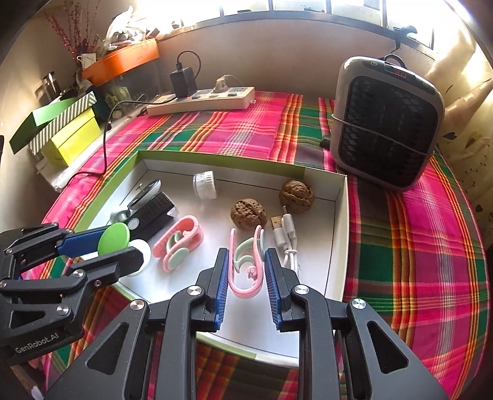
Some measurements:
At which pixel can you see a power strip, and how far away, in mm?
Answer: <200, 101>, 328 millimeters
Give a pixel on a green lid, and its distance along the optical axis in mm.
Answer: <113, 238>, 109 millimeters
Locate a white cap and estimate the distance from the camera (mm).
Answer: <204, 184>, 167 millimeters
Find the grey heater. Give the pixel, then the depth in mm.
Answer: <385, 123>, 124 millimeters
